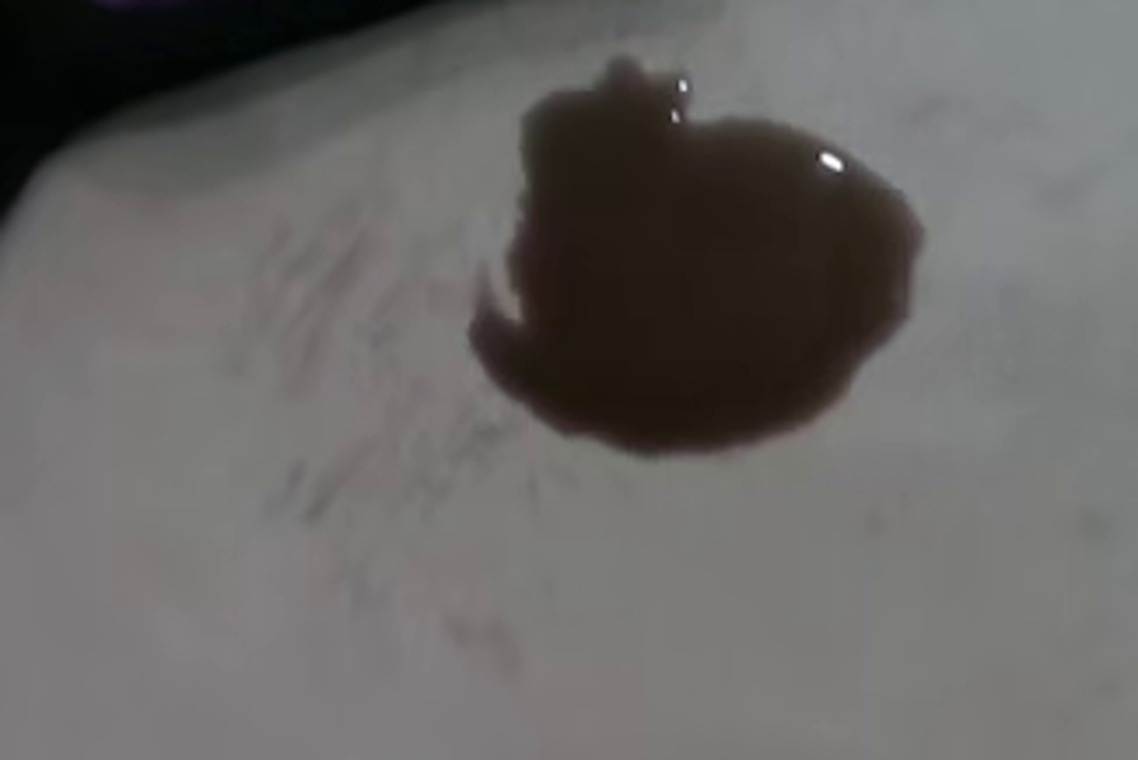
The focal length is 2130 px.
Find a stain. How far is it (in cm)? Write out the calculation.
Pixel: (712, 274)
Opposite edges: (648, 453), (746, 120)
Apparent size = sqrt((746 - 648)^2 + (453 - 120)^2) = 347 px
True size: about 5.3 cm
Depth = focal length * true size / apparent size = 2130 * 5.3 / 347 = 32.5 cm
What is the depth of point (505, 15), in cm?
32.3
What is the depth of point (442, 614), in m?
0.296
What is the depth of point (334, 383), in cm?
30.9
